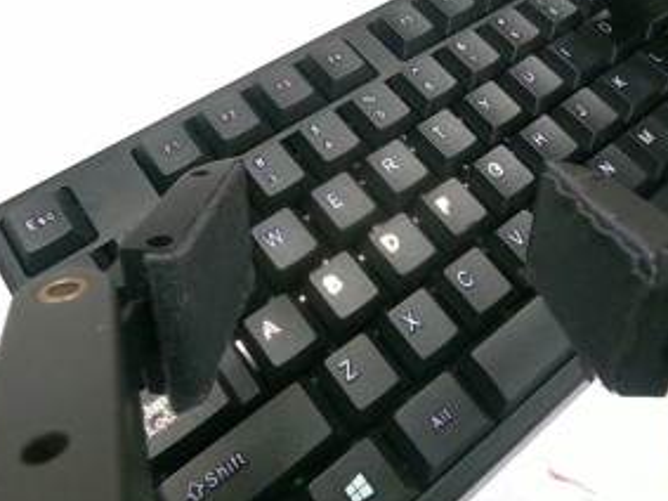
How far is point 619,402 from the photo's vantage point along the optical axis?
0.445 feet

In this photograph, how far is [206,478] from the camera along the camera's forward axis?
110 mm

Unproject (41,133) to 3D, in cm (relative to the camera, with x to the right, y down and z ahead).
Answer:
(-9.5, -3.8, 16.9)

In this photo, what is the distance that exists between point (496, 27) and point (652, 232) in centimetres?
12.3

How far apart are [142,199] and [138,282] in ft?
0.227

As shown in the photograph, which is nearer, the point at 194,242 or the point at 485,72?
the point at 194,242

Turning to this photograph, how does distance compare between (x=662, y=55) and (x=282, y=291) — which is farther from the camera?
(x=662, y=55)

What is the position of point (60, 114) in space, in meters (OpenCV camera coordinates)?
(-0.090, -0.045, 0.172)

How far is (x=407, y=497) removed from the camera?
11.1 centimetres

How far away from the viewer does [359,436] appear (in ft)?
0.388

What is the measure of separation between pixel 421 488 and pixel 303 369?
0.037 m

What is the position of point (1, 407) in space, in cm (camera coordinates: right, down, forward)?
(-3.5, 1.7, 5.6)

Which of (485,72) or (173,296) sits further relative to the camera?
(485,72)

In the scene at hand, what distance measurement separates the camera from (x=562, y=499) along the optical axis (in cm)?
12.5

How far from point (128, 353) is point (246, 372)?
0.176ft

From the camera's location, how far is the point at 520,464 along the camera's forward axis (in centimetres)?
12.9

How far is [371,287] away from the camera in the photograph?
127mm

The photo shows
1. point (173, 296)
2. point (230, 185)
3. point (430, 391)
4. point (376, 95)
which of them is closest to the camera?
point (173, 296)

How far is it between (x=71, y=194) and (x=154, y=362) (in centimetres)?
8.1

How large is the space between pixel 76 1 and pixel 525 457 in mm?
217

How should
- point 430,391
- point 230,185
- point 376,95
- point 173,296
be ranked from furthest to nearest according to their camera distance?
point 376,95, point 430,391, point 230,185, point 173,296

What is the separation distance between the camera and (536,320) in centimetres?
12.7

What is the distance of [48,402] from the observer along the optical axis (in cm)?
5.7
